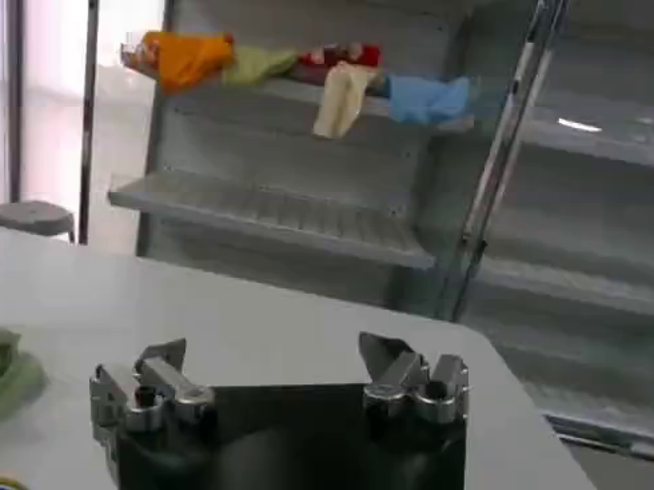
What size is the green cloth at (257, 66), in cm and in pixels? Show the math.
Real size ≈ 14.4 cm
Opposite edges: (229, 64), (288, 69)
Size in the image = √((288 − 229)² + (69 − 64)²) = 59 px
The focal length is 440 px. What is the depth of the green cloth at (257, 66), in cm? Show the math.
Distance = focal length × real size ÷ size in the image = 440 × 14.4 ÷ 59 = 107.4 cm
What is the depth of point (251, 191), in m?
1.48
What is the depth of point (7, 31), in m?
1.69
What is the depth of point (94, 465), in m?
0.31
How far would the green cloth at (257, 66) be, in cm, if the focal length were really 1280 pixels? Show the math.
Distance = focal length × real size ÷ size in the image = 1280 × 14.4 ÷ 59 = 312.4 cm
